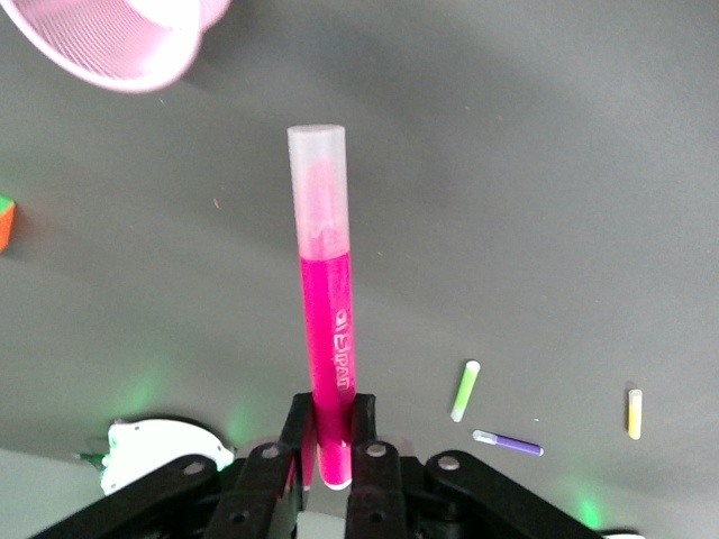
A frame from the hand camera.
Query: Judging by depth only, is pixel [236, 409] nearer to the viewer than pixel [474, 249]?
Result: Nope
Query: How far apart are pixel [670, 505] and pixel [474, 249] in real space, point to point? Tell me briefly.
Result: ~86.5 cm
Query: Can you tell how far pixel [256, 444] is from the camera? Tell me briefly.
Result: It's about 12.6 cm away.
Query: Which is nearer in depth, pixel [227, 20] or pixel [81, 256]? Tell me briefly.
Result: Looks like pixel [227, 20].
